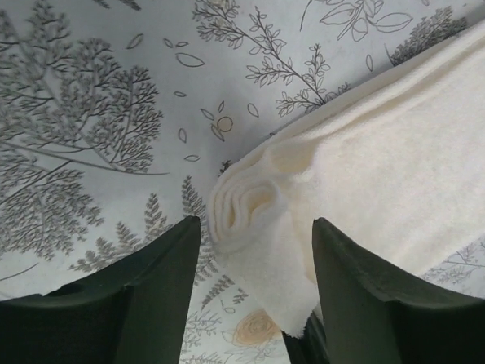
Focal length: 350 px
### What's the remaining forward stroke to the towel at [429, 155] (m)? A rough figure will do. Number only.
0.06

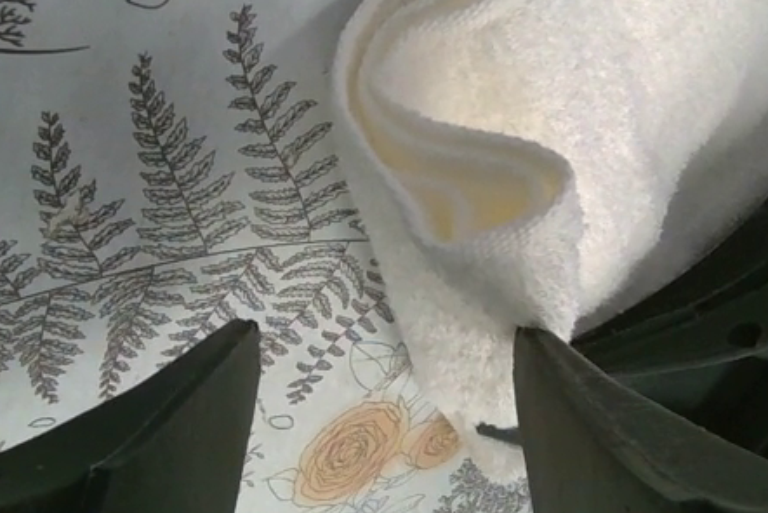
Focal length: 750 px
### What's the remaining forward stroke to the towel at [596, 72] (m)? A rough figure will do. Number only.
0.06

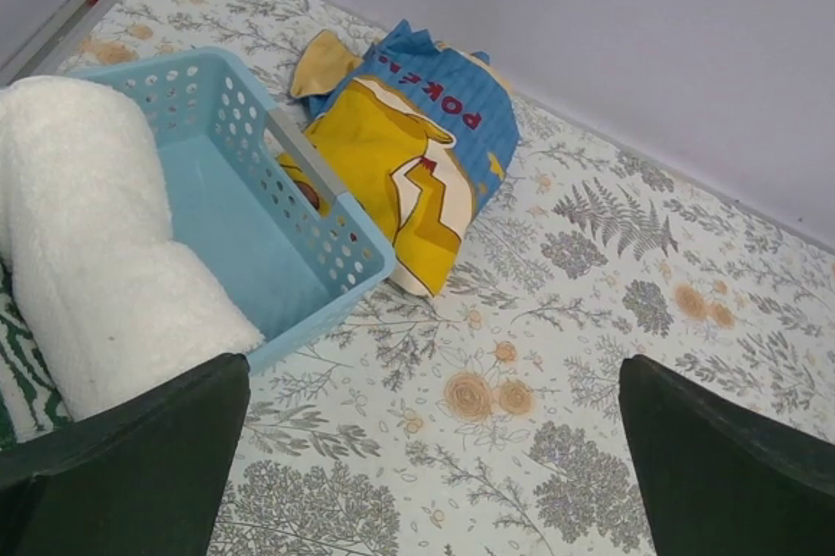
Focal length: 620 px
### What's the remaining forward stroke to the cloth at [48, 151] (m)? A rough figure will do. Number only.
0.19

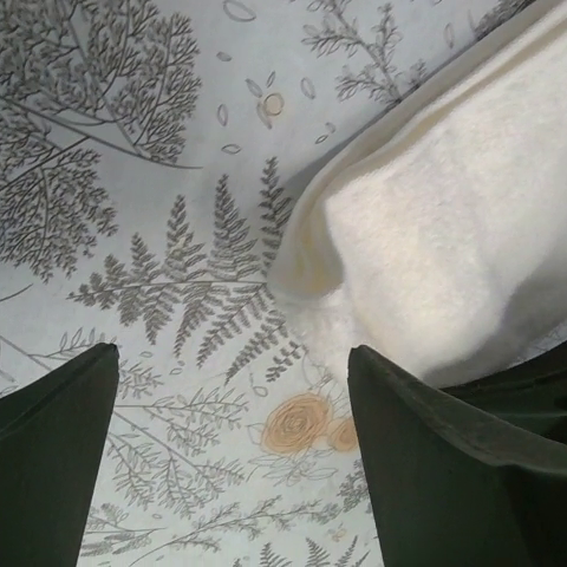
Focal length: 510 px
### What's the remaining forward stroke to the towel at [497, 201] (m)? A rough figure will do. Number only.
0.10

